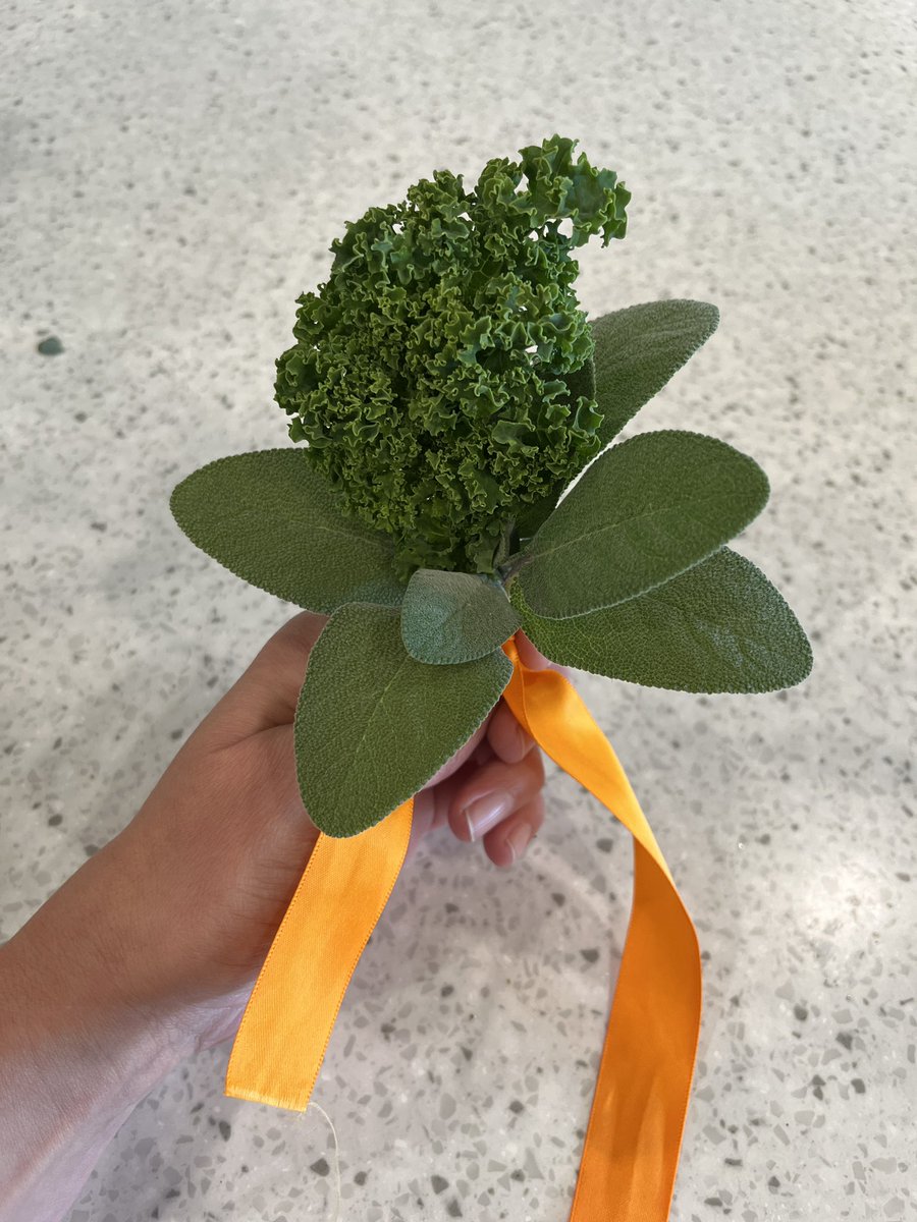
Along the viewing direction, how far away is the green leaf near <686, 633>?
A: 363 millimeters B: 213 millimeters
A
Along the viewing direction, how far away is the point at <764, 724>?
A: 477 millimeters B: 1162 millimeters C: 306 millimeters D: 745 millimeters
A
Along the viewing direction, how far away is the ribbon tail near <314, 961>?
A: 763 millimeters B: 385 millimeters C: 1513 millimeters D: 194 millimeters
B
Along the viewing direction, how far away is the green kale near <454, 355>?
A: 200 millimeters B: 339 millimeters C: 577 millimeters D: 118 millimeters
B
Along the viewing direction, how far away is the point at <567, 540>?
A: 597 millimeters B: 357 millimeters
B
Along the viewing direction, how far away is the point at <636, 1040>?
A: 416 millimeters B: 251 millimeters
A
